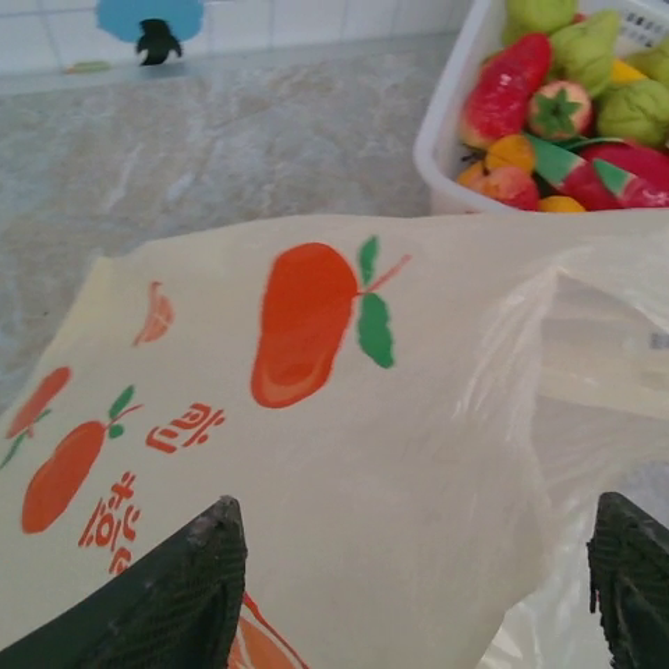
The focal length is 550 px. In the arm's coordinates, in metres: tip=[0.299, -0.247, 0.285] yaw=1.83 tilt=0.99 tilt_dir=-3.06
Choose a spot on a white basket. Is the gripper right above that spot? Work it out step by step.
White basket: pixel (457, 82)
Going straight down, the gripper lands at: (298, 595)
Gap right in the image ≈ 0.081 m
Gap up in the image ≈ 0.357 m
Image right, in the arm's axes = (cos(yaw), sin(yaw)) = (cos(1.83), sin(1.83)) = (-0.256, 0.967)
Image up, in the arm's axes = (-sin(yaw), cos(yaw)) = (-0.967, -0.256)
Move = gap right × image right + gap up × image up = 0.081 × (-0.256, 0.967) + 0.357 × (-0.967, -0.256) = (-0.366, -0.013) m
New position = tip + move = (0.299, -0.247) + (-0.366, -0.013) = (-0.067, -0.260) m
Distance to move = √((-0.366)² + (-0.013)²) = 0.366 m
Lined up (within 0.02 m)? 0.366 ≥ 0.02, so no
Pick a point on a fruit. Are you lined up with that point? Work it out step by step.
Fruit: pixel (559, 114)
Going straight down, the gripper lands at: (298, 595)
Gap right in the image ≈ 0.172 m
Gap up in the image ≈ 0.358 m
Image right, in the arm's axes = (cos(yaw), sin(yaw)) = (cos(1.83), sin(1.83)) = (-0.256, 0.967)
Image up, in the arm's axes = (-sin(yaw), cos(yaw)) = (-0.967, -0.256)
Move = gap right × image right + gap up × image up = 0.172 × (-0.256, 0.967) + 0.358 × (-0.967, -0.256) = (-0.390, 0.075) m
New position = tip + move = (0.299, -0.247) + (-0.390, 0.075) = (-0.091, -0.172) m
Distance to move = √((-0.390)² + 0.075²) = 0.397 m
Lined up (within 0.02 m)? 0.397 ≥ 0.02, so no
